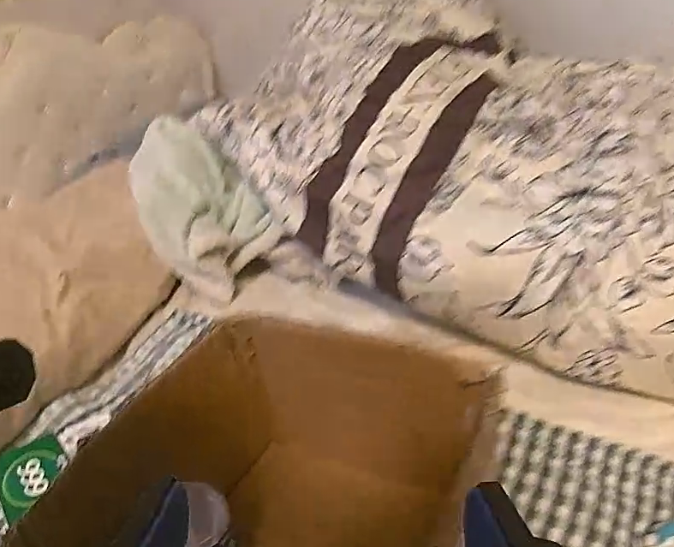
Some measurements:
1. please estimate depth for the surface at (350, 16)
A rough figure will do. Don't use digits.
seventy-six centimetres
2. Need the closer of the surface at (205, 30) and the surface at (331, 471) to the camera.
the surface at (331, 471)
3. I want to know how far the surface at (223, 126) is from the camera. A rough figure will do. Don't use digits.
seventy centimetres
